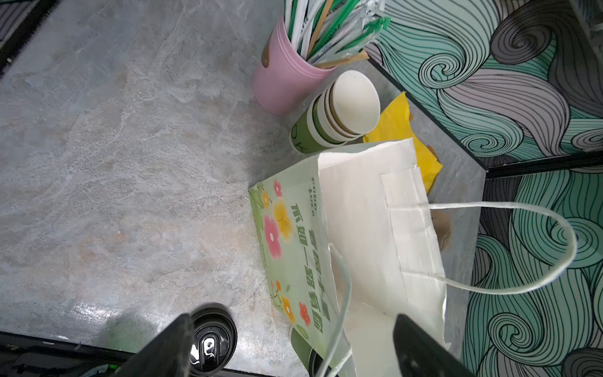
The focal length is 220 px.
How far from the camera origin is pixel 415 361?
0.258ft

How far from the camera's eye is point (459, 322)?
2.185 feet

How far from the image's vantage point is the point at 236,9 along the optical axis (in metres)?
0.44

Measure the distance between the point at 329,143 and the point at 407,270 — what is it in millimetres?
211

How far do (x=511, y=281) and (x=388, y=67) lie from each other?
2.351 feet

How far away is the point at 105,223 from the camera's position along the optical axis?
0.31m

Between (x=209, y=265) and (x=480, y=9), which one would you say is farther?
(x=480, y=9)

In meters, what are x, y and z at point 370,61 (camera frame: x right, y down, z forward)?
(0.181, -0.311, 0.605)

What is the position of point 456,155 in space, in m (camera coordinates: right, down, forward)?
(0.497, -0.097, 0.742)

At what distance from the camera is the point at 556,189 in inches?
27.96

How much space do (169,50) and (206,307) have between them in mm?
409

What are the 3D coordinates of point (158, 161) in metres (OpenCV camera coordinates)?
(-0.229, -0.040, 0.353)

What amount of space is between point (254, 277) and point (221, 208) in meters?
0.13

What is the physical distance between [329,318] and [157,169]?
32.6 cm

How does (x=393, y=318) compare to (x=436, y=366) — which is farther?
(x=393, y=318)

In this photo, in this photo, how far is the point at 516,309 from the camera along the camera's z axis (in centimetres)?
67.6

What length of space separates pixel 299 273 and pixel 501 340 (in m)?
0.80

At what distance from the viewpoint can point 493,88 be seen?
1.999 ft

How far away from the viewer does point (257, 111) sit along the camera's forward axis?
44.0cm

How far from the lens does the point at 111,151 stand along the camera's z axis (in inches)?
12.84

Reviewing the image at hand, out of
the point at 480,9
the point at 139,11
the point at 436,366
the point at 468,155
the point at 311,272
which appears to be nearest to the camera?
the point at 436,366

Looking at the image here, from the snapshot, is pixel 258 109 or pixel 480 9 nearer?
pixel 258 109

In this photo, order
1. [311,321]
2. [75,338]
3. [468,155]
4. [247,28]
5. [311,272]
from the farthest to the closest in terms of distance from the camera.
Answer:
[468,155]
[247,28]
[75,338]
[311,321]
[311,272]
